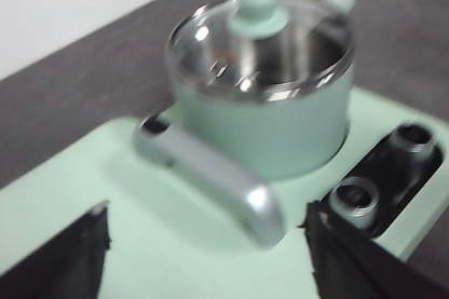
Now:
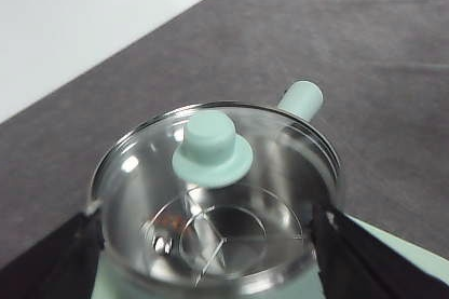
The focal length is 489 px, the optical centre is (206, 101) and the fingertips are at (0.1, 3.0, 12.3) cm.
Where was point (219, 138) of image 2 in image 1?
[263, 1]
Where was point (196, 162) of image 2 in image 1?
[246, 20]
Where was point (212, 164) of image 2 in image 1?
[257, 21]
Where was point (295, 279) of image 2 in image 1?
[307, 95]
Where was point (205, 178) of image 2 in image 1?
[251, 30]
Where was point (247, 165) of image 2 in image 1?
[282, 25]
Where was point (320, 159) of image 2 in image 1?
[340, 33]
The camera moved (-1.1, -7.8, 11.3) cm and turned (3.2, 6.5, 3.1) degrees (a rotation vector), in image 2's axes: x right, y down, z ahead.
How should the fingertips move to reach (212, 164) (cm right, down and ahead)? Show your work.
Same point in image 1: (257, 21)
Lens distortion: small
With the camera's turn undone = (257, 21) rotated by (-3.2, -6.5, -3.1) degrees = (198, 48)
Shift in y = 48 - 164 = -116 px
Pixels from centre = 48 - 101 = -53 px
Depth = (focal length * move down - pixels from centre * move ahead) / shift = (489 * (-7.8) - (-53) * 11.3) / (-116) = (-3814.2 - (-598.9)) / (-116) = -3215.3 / (-116) = 27.7 cm
Right of the camera = (x - centre x) * depth / focal length = (212 - 206) * 27.7 / 489 = 0.3 cm
Down from the camera = (y - centre y) * depth / focal length = (164 - 101) * 27.7 / 489 = 3.6 cm
From the fingertips = (right, down, depth) - fingertips = (0.3, 3.6, 27.7) - (0.1, 3.0, 12.3) = (0.2, 0.6, 15.4) cm
Is that point where the fingertips would close? no
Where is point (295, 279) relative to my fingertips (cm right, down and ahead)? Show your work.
Same point in image 1: (307, 95)
Lens distortion: small
With the camera's turn undone = (307, 95) rotated by (-3.2, -6.5, -3.1) degrees = (251, 118)
Shift in y = 118 - 279 = -161 px
Pixels from centre = 118 - 101 = 17 px
Depth = (focal length * move down - pixels from centre * move ahead) / shift = (489 * (-7.8) - 17 * 11.3) / (-161) = (-3814.2 - 192.1) / (-161) = -4006.3 / (-161) = 24.9 cm
Right of the camera = (x - centre x) * depth / focal length = (295 - 206) * 24.9 / 489 = 4.5 cm
Down from the camera = (y - centre y) * depth / focal length = (279 - 101) * 24.9 / 489 = 9.1 cm
From the fingertips = (right, down, depth) - fingertips = (4.5, 9.1, 24.9) - (0.1, 3.0, 12.3) = (4.4, 6.1, 12.6) cm
Is that point where the fingertips would close? no
